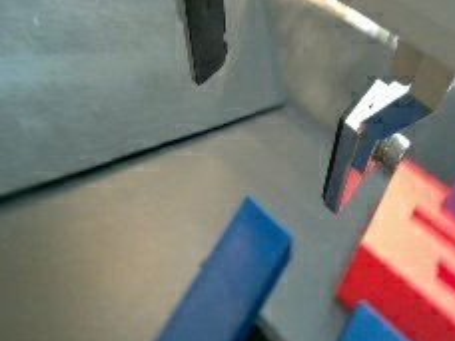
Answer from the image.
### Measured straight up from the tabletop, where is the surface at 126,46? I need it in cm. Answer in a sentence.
Relative to the tabletop, the height of the surface at 126,46 is 6.5 cm.

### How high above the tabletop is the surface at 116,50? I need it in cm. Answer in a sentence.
The surface at 116,50 is 6.3 cm above the tabletop.

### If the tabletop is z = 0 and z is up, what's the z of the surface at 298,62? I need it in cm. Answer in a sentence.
Measured up from the tabletop, the surface at 298,62 is at 6.2 cm.

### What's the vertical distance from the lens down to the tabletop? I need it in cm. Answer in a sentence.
The camera is 18.3 cm above the tabletop.

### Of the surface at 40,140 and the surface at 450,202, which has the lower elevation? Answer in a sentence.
The one that's lower is the surface at 40,140.

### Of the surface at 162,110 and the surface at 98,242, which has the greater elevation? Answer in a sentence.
The one that's higher is the surface at 162,110.

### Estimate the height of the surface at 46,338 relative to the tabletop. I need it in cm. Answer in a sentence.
Relative to the tabletop, the height of the surface at 46,338 is 0.0 cm.

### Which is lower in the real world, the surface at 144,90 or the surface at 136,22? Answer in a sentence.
Of the surface at 144,90 and the surface at 136,22, the surface at 144,90 is lower.

